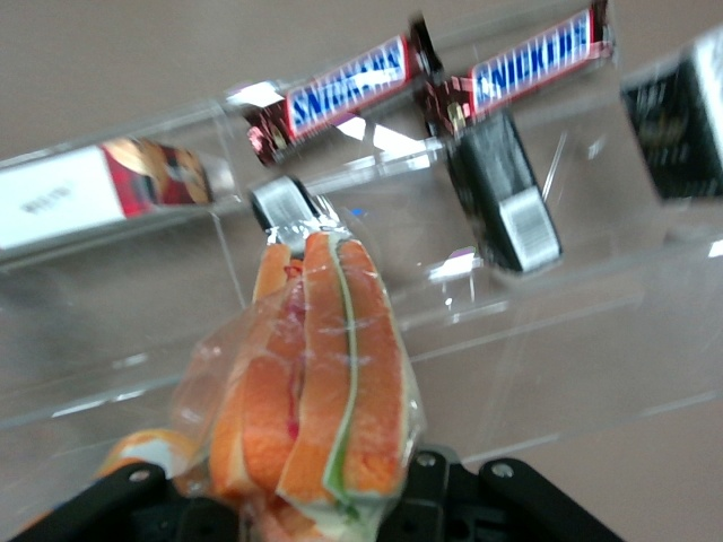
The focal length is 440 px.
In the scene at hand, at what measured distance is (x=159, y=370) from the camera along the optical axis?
0.354 meters

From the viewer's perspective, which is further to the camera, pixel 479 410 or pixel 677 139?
pixel 479 410

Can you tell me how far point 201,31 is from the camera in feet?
1.072

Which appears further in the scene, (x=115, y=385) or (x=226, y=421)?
(x=115, y=385)

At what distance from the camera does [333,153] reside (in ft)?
1.095

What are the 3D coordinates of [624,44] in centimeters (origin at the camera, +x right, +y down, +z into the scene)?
(19.5, -17.2, 32.6)

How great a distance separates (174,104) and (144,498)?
311 millimetres

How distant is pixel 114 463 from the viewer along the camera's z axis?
0.610ft

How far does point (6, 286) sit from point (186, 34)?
247 mm

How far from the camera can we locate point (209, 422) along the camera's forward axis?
4.18 inches

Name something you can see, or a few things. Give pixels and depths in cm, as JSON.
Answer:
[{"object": "sandwich", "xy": [318, 385], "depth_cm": 10.8}]

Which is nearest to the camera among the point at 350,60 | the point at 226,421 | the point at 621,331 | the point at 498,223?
the point at 226,421

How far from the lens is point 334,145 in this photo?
33.3 cm

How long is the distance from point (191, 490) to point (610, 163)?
0.355 metres

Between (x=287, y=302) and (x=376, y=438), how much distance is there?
5.1 centimetres

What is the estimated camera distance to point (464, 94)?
0.950 feet

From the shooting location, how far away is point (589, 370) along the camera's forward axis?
0.356 m

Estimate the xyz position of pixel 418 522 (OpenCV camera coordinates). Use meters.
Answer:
(0.010, 0.046, 0.079)
